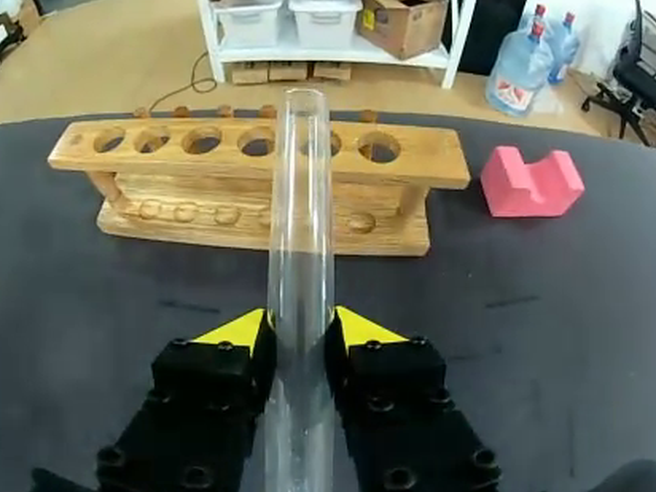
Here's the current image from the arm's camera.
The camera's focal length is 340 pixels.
(1) Need depth of the tube at (300, 185) from the camera. A rough figure will do.
Solution: Approx. 110 mm.
(2) depth from camera for the spot at pixel (214, 46)
A rough figure will do.
Solution: Approx. 1262 mm.
(3) In this picture, how far from the camera is the spot at pixel (312, 180)? A rough figure will do.
Solution: Approx. 111 mm.
(4) Is the spot at pixel (417, 67) less than 2100 mm away from where the picture was taken? Reply YES or NO.
Solution: YES.
